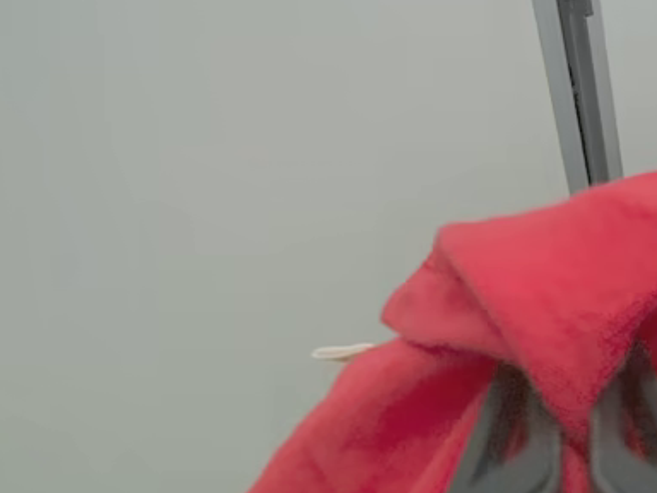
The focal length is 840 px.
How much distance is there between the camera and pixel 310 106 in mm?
641

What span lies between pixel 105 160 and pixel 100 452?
0.201 metres

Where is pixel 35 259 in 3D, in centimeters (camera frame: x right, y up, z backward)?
(-17.2, -0.9, -59.1)

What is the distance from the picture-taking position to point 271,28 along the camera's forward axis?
0.615 metres

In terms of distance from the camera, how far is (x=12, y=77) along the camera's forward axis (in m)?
0.563

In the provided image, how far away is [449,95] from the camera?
2.250 ft

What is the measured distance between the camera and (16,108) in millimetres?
567

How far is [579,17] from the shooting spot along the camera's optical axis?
72.4 centimetres

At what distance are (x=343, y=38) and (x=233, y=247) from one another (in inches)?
6.65

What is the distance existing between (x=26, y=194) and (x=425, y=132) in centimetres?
27.8

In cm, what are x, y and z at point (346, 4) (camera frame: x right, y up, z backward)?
(1.6, 17.4, -63.4)

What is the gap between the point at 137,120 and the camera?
59.5cm

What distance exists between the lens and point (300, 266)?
66.6 cm

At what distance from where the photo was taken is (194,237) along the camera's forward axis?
628 mm

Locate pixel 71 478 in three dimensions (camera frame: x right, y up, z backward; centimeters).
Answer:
(-16.7, -15.7, -63.1)

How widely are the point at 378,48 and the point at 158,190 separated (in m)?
0.187
